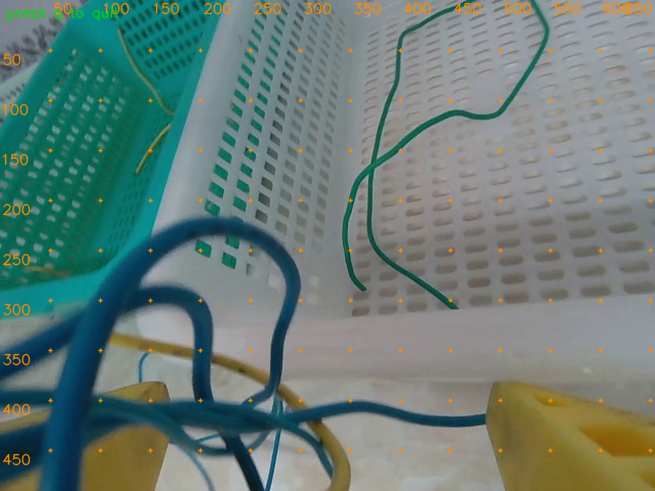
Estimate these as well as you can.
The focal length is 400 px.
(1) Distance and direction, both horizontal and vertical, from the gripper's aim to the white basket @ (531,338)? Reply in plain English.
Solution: Needs 1.7 in to the right and 0.7 in up to point at the white basket @ (531,338).
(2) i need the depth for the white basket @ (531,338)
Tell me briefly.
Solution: Maybe 3.3 in.
